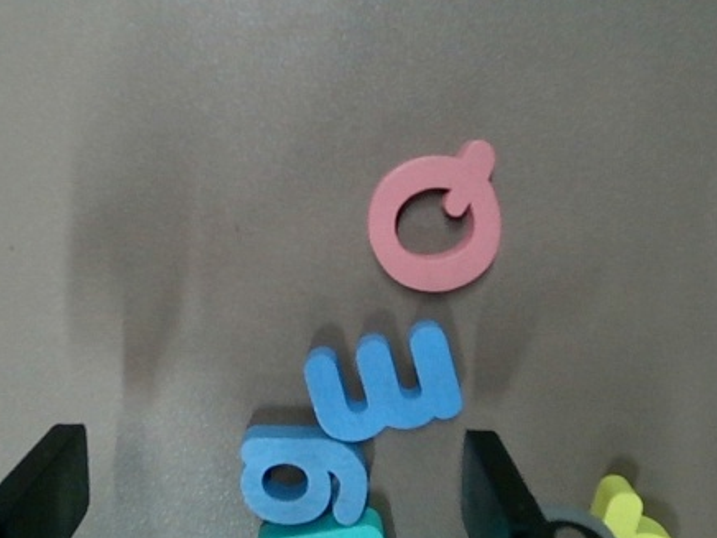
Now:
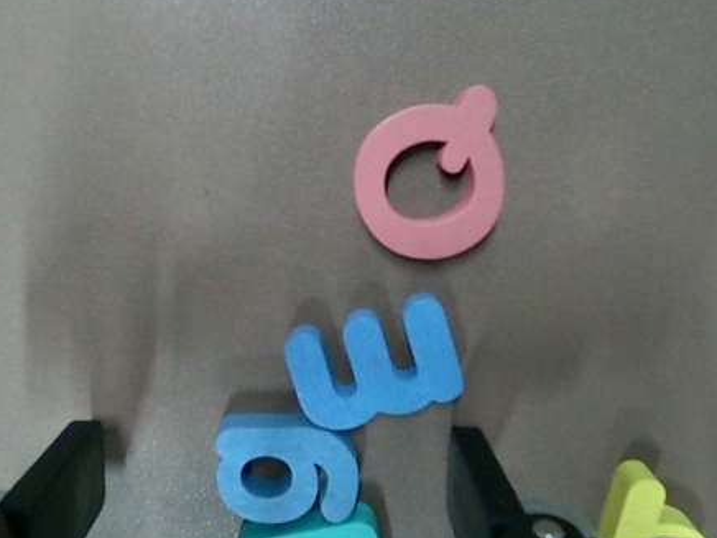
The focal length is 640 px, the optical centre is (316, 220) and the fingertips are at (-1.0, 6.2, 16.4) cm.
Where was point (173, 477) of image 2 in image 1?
[200, 481]
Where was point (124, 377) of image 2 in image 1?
[158, 390]
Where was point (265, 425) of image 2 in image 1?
[285, 436]
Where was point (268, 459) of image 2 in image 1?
[286, 466]
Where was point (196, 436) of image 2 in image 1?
[222, 445]
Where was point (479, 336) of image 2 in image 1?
[477, 360]
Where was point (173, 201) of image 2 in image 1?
[207, 235]
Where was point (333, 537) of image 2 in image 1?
out of view
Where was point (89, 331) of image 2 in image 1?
[129, 349]
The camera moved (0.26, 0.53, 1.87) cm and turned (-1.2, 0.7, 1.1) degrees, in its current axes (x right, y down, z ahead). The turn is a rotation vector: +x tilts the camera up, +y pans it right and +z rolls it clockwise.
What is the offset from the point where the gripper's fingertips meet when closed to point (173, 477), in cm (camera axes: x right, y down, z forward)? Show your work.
Same point in image 1: (200, 481)
Lens distortion: small
Without the rotation = (200, 481) rotated by (1.2, -0.7, -1.1) degrees = (198, 468)
Shift in x = 198 − 173 = 25 px
Pixels from centre = 198 − 316 = -118 px
Depth = (focal length × move right − pixels from centre × move ahead) / shift = (640 × 0.26 − (-118) × 1.87) / 25 = (166.4 − (-220.66)) / 25 = 387.06 / 25 = 15.5 cm
Right of the camera = (x − centre x) × depth / focal length = (173 − 316) × 15.5 / 640 = -3.5 cm
Down from the camera = (y − centre y) × depth / focal length = (477 − 220) × 15.5 / 640 = 6.2 cm
From the fingertips = (right, down, depth) − fingertips = (-3.5, 6.2, 15.5) − (-1.0, 6.2, 16.4) = (-2.5, 0.0, -0.9) cm
Is that point where the fingertips would close? maybe
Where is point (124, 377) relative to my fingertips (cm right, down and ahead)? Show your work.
Same point in image 1: (158, 390)
Lens distortion: small
Without the rotation = (158, 390) rotated by (1.2, -0.7, -1.1) degrees = (154, 379)
Shift in x = 154 − 124 = 30 px
Pixels from centre = 154 − 316 = -162 px
Depth = (focal length × move right − pixels from centre × move ahead) / shift = (640 × 0.26 − (-162) × 1.87) / 30 = (166.4 − (-302.94)) / 30 = 469.34 / 30 = 15.6 cm
Right of the camera = (x − centre x) × depth / focal length = (124 − 316) × 15.6 / 640 = -4.7 cm
Down from the camera = (y − centre y) × depth / focal length = (377 − 220) × 15.6 / 640 = 3.8 cm
From the fingertips = (right, down, depth) − fingertips = (-4.7, 3.8, 15.6) − (-1.0, 6.2, 16.4) = (-3.7, -2.4, -0.8) cm
Is that point where the fingertips would close? no
